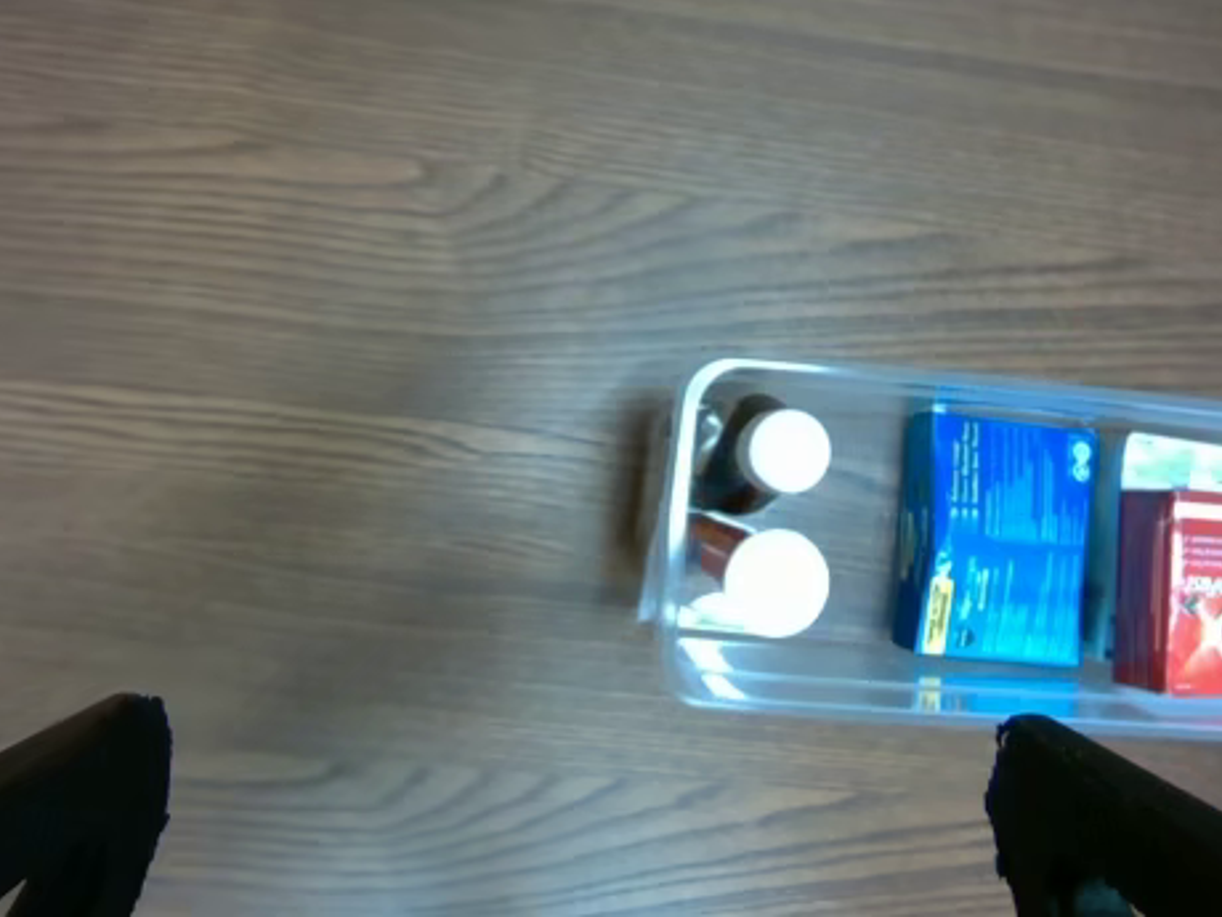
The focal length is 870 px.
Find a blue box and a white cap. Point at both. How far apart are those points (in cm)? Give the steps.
Blue box: at (994, 506), depth ≈ 39.4 cm
White cap: at (782, 439), depth ≈ 30.2 cm
Offset across the image ≈ 12.3 cm
Depth offset = 39.4 - 30.2 = 9.2 cm
Straight-line distance = √(offset across the image² + depth offset²) = √(12.3² + 9.2²) = 15.4 cm
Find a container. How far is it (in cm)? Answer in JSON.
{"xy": [854, 655], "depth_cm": 42.2}
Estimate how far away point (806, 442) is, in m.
0.303
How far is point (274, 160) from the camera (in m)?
0.402
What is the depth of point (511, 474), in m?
0.409
